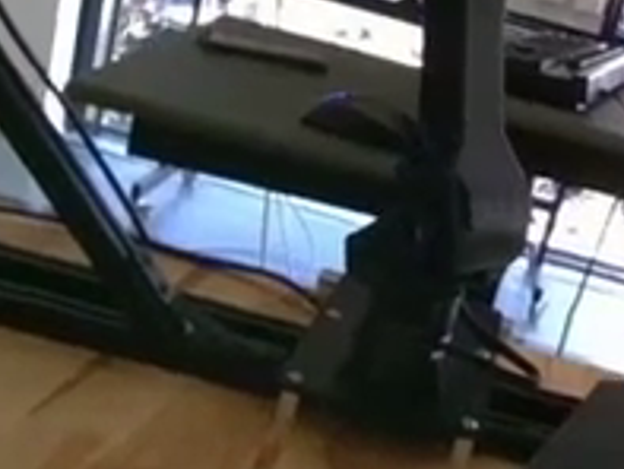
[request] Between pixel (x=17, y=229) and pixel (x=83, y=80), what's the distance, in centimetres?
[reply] 27.0 cm.
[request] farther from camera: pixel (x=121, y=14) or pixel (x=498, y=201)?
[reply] Pixel (x=121, y=14).
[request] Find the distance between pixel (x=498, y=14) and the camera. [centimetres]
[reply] 58.0 cm.
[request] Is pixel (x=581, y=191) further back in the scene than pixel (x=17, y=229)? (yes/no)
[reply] Yes.
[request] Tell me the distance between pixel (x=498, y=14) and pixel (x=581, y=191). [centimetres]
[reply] 43.1 cm.
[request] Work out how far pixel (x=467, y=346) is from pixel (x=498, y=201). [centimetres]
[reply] 11.4 cm.
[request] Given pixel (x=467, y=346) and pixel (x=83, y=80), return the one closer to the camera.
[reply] Pixel (x=467, y=346).
